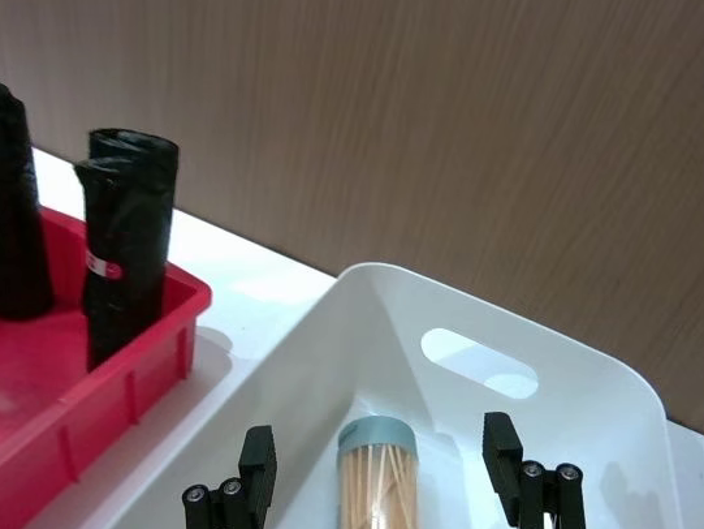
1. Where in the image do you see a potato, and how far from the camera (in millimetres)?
not in frame
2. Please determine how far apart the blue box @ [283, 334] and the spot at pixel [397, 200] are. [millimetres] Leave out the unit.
not in this picture
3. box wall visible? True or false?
true
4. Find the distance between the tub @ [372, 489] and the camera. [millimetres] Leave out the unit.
279
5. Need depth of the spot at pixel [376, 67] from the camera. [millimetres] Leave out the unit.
401
